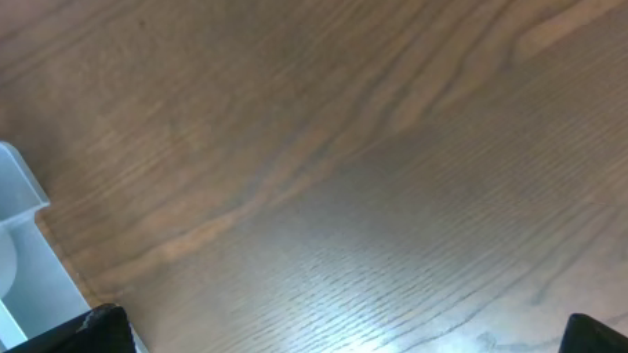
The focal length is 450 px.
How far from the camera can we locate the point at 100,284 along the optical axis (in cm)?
39.8

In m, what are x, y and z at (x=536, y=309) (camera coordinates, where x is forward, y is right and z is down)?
(0.353, 0.182, 0.109)

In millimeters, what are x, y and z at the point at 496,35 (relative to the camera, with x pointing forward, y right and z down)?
(326, 136, -105)

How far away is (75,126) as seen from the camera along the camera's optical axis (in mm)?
378

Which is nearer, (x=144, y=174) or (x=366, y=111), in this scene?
(x=366, y=111)

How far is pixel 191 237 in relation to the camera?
14.97 inches

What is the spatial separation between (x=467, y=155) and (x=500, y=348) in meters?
0.165

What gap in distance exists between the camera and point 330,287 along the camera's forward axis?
372 millimetres

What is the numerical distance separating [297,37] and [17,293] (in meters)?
0.329

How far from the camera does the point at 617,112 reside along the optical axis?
32.3cm

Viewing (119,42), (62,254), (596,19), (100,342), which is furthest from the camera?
(62,254)

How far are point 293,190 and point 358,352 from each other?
149 millimetres

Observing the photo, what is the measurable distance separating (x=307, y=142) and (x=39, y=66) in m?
0.226

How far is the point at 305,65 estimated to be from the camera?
0.347m

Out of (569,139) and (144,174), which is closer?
(569,139)

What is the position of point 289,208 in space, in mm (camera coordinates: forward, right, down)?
(366, -19, 26)

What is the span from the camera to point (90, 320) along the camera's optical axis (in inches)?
3.52

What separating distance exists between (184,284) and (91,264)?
0.273ft

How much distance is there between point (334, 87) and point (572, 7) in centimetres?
18.3

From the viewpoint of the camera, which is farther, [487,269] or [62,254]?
[62,254]

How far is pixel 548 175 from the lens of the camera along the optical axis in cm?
33.6

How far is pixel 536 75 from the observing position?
326mm

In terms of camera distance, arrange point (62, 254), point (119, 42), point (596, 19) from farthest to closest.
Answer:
1. point (62, 254)
2. point (119, 42)
3. point (596, 19)
